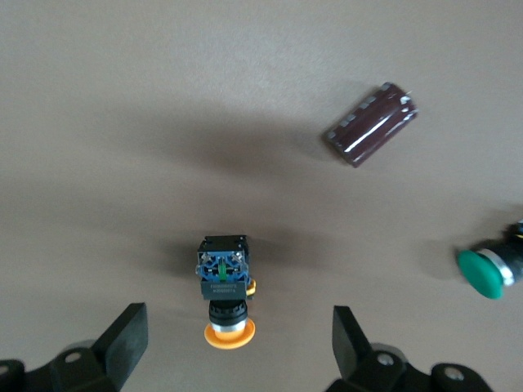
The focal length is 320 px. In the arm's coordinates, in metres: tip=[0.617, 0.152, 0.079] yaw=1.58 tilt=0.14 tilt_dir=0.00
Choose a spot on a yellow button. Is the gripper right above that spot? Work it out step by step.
Yellow button: at (226, 294)
Spot straight below the gripper: (247, 261)
Offset right in the picture ≈ -0.014 m
Offset up in the picture ≈ -0.024 m
Picture right, in the arm's axes = (cos(yaw), sin(yaw)) = (cos(1.58), sin(1.58)) = (-0.009, 1.000)
Picture up, in the arm's axes = (-sin(yaw), cos(yaw)) = (-1.000, -0.009)
Move = offset right × picture right + offset up × picture up = -0.014 × (-0.009, 1.000) + (-0.024) × (-1.000, -0.009) = (0.024, -0.014) m
Goal = tip + move = (0.617, 0.152) + (0.024, -0.014) = (0.641, 0.138) m
Distance to move = √(0.024² + (-0.014)²) = 0.028 m
Lined up (within 0.02 m)? 0.028 ≥ 0.02, so no
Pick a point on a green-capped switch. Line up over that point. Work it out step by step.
Green-capped switch: at (489, 273)
Spot straight below the gripper: (247, 261)
Offset right in the picture ≈ 0.172 m
Offset up in the picture ≈ -0.011 m
Picture right, in the arm's axes = (cos(yaw), sin(yaw)) = (cos(1.58), sin(1.58)) = (-0.009, 1.000)
Picture up, in the arm's axes = (-sin(yaw), cos(yaw)) = (-1.000, -0.009)
Move = offset right × picture right + offset up × picture up = 0.172 × (-0.009, 1.000) + (-0.011) × (-1.000, -0.009) = (0.009, 0.172) m
Goal = tip + move = (0.617, 0.152) + (0.009, 0.172) = (0.626, 0.324) m
Distance to move = √(0.009² + 0.172²) = 0.172 m
Lined up already (within 0.02 m)? 0.172 ≥ 0.02, so no
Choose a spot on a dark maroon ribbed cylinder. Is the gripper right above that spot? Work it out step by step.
Dark maroon ribbed cylinder: at (368, 125)
Spot straight below the gripper: (247, 261)
Offset right in the picture ≈ 0.078 m
Offset up in the picture ≈ 0.092 m
Picture right, in the arm's axes = (cos(yaw), sin(yaw)) = (cos(1.58), sin(1.58)) = (-0.009, 1.000)
Picture up, in the arm's axes = (-sin(yaw), cos(yaw)) = (-1.000, -0.009)
Move = offset right × picture right + offset up × picture up = 0.078 × (-0.009, 1.000) + 0.092 × (-1.000, -0.009) = (-0.093, 0.077) m
Goal = tip + move = (0.617, 0.152) + (-0.093, 0.077) = (0.524, 0.229) m
Distance to move = √((-0.093)² + 0.077²) = 0.121 m
Lined up (within 0.02 m)? 0.121 ≥ 0.02, so no
